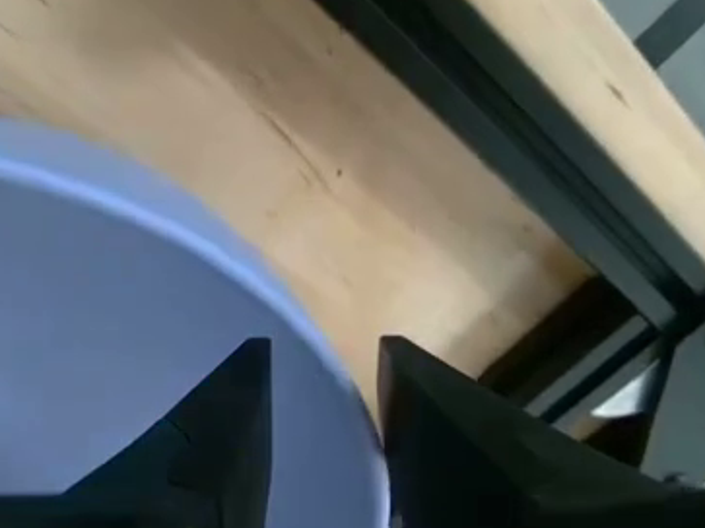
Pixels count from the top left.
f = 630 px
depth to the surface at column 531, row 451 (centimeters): 6.9
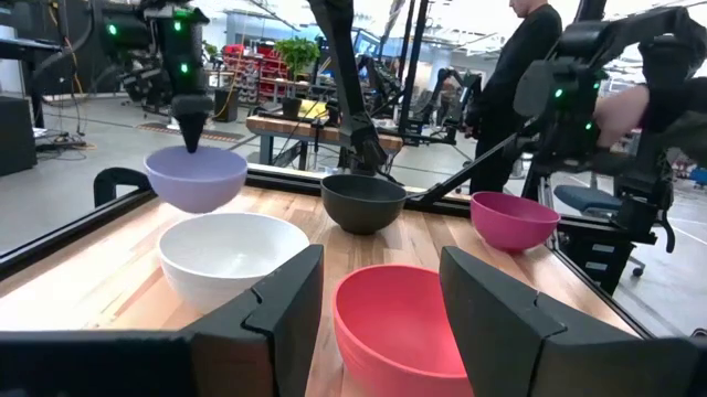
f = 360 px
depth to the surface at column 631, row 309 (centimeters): 225.8
